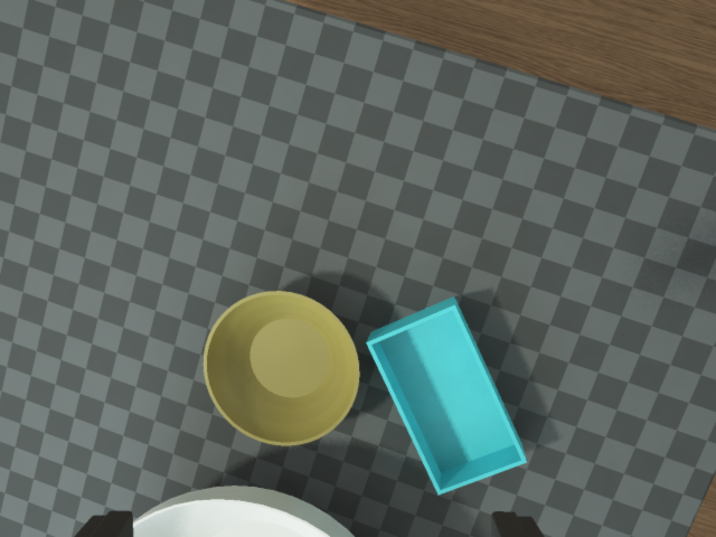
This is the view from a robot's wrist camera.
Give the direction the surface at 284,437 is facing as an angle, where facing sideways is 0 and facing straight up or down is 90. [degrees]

~32°

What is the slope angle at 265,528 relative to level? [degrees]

~1°

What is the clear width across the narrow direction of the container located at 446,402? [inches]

~1.8 inches

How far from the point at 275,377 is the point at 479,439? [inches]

~4.7 inches

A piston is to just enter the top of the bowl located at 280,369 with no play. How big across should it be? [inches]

~3.2 inches

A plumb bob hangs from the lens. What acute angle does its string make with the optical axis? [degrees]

~12°

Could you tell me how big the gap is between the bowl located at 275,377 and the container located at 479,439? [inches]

~0.3 inches

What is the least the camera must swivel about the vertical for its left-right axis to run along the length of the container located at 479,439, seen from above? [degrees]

~65°

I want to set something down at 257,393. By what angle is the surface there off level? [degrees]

~43°

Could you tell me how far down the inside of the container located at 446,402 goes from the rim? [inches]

~0.8 inches

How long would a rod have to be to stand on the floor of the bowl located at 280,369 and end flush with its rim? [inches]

~0.8 inches

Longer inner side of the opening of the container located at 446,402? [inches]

~3.4 inches

